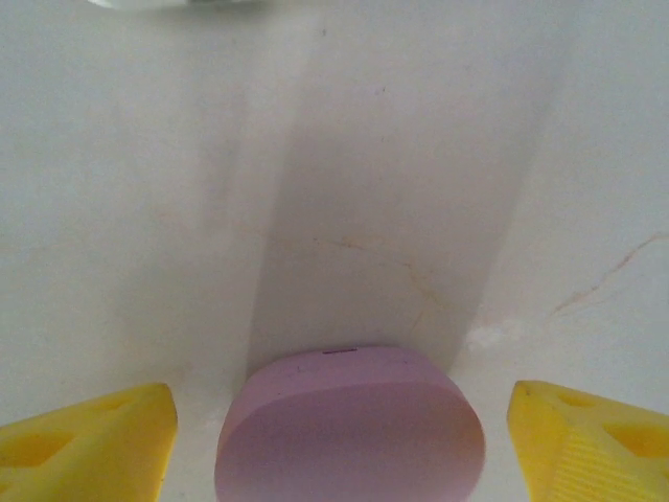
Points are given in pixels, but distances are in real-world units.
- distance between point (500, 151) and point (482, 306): 4.1 centimeters
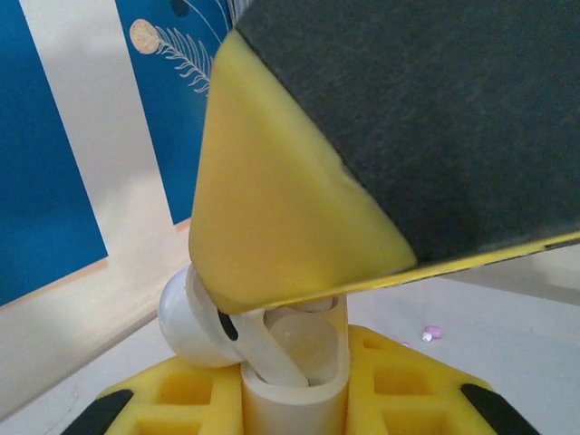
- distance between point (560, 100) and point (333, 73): 2.2 centimeters
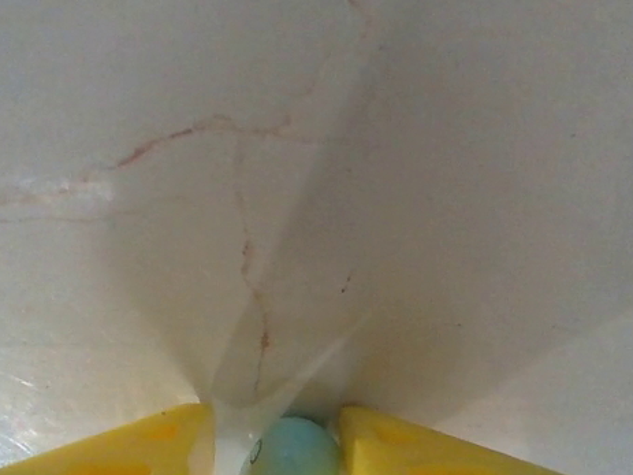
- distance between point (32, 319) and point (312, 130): 5.3 centimeters
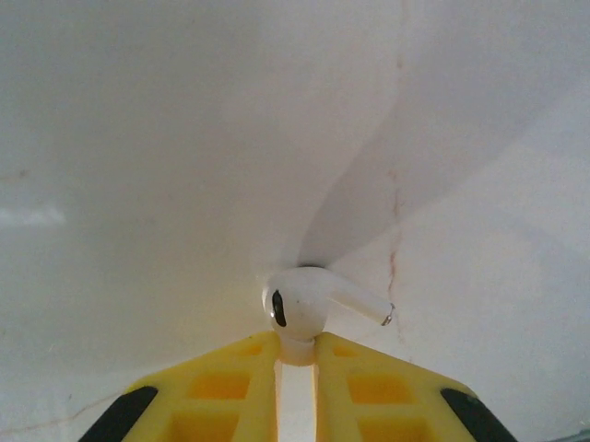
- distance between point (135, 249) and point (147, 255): 0.3 centimeters
